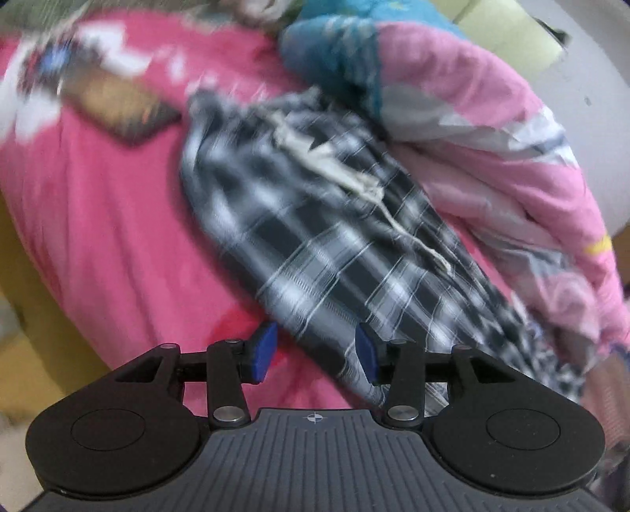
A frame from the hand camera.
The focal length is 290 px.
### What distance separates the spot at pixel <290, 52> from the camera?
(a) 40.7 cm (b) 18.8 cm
a

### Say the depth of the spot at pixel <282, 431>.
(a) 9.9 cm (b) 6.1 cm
b

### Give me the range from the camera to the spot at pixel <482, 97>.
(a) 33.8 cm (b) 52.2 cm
a

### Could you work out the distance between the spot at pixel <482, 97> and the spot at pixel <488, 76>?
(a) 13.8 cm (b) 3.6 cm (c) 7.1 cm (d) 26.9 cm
b

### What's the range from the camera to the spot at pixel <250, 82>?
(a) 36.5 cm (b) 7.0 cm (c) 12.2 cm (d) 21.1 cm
a

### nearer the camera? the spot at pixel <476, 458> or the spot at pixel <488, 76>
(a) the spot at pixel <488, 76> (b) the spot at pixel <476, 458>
b

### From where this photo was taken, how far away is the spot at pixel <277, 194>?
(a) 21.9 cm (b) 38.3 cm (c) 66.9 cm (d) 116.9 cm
a

